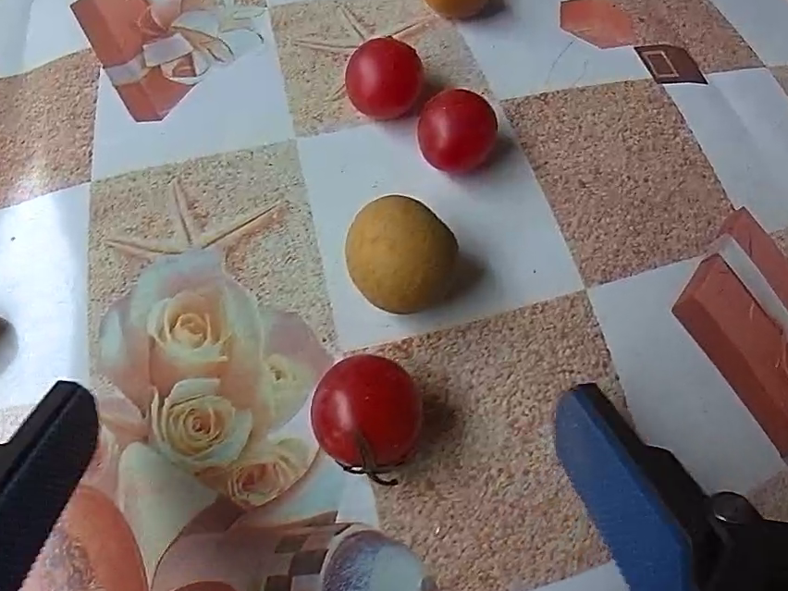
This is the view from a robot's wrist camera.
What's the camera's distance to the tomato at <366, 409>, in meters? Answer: 0.107 meters
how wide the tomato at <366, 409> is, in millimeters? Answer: 23 millimeters
